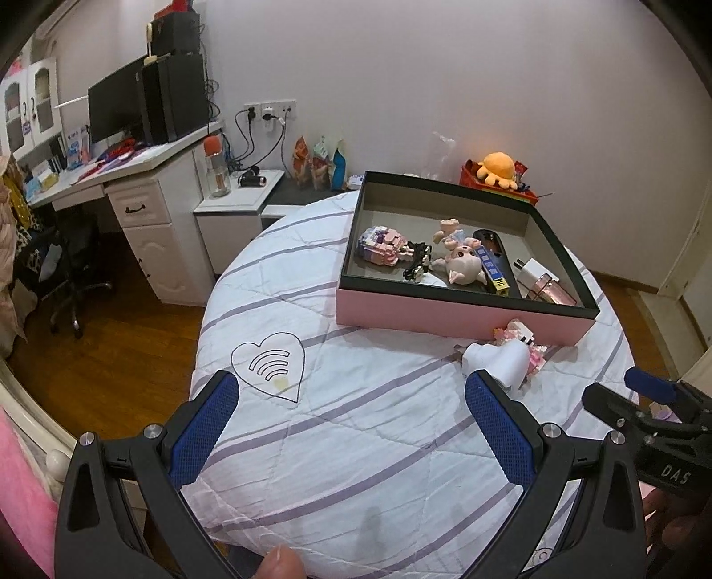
- What's the camera depth reading for the surface at [158, 208]? Report lengths in mm. Format: JSON
- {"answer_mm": 770}
- Determine the additional camera distance of the surface at [451, 134] over the surface at [301, 337]. Report lengths in mm. Format: JSON
- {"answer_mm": 768}
- From this vantage point, how far off is the surface at [136, 186]? Report lengths in mm. Format: JSON
- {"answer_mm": 689}
- Of the surface at [313, 505] and the surface at [425, 136], which one is farther from the camera? Format: JSON
- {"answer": "surface at [425, 136]"}
- From this vantage point, how far off is the surface at [220, 265]? Report lengths in mm. Format: JSON
- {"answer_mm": 1165}
- Could you tell me how far apart the surface at [425, 136] and the surface at [136, 186] really are? Report lengths in mm. Format: JSON
- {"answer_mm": 1177}
- Compute the norm of the vector from the surface at [313, 505] to the surface at [158, 208]. Report lengths in mm. Format: JSON
- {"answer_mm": 1009}
- If you stretched a string from the surface at [301, 337] straight to the surface at [451, 134], how long would it be? Report lengths in mm. Format: JSON
- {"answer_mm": 1175}
